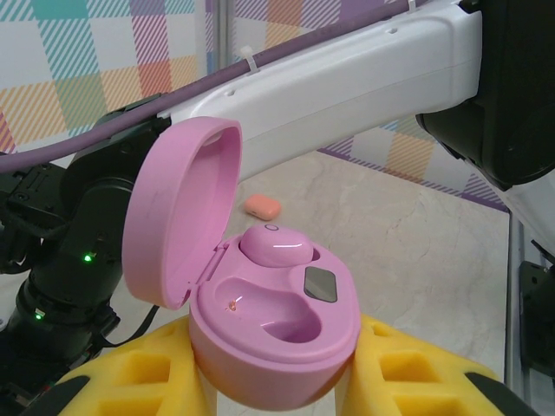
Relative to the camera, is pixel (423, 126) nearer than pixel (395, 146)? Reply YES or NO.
YES
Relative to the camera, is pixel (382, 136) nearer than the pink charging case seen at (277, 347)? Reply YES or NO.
NO
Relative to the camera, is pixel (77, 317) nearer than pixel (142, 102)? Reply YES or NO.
NO
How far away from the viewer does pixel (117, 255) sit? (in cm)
approx. 19.8 cm
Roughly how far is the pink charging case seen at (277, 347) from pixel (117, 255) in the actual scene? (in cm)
approx. 16.5 cm
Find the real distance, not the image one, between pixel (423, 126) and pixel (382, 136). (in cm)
approx. 52.2 cm
